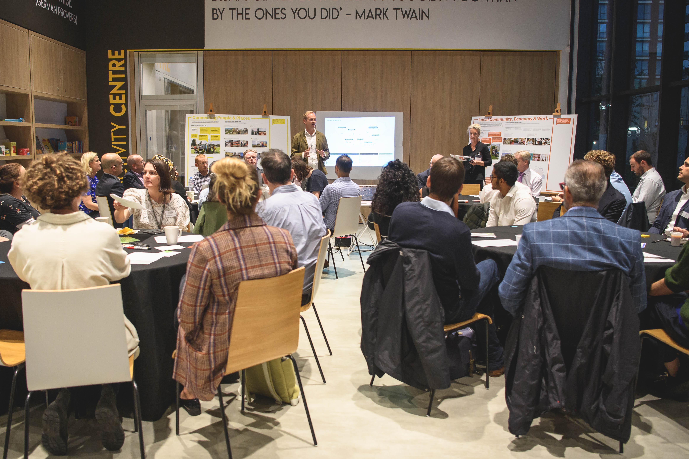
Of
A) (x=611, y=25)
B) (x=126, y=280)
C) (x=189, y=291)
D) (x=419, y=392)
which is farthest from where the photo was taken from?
(x=611, y=25)

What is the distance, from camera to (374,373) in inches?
113

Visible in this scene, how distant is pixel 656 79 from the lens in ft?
21.2

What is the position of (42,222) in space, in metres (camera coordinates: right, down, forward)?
(-1.21, -0.03, 2.07)

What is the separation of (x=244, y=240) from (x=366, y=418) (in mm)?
1230

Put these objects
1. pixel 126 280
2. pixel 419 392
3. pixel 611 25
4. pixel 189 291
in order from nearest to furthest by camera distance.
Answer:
1. pixel 189 291
2. pixel 126 280
3. pixel 419 392
4. pixel 611 25

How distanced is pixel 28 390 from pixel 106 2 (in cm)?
819

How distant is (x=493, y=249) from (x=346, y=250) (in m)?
3.87

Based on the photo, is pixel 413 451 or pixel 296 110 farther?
pixel 296 110

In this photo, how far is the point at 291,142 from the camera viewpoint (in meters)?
8.67

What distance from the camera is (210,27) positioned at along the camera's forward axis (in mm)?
8515

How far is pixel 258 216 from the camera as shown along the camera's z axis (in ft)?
7.29

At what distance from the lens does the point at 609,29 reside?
7.64 meters

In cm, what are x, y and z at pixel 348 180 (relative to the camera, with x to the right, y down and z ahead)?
(4, -53, 566)

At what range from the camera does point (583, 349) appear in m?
2.32

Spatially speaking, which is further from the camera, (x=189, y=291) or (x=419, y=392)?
(x=419, y=392)

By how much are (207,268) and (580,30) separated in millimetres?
8406

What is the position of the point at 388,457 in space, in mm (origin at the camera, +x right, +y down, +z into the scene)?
(196, 1022, 2397)

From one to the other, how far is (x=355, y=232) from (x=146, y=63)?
5.33m

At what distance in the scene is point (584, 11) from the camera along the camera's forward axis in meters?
8.42

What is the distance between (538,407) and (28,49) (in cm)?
757

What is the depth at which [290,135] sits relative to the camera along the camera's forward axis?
871 cm

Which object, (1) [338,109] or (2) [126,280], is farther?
(1) [338,109]
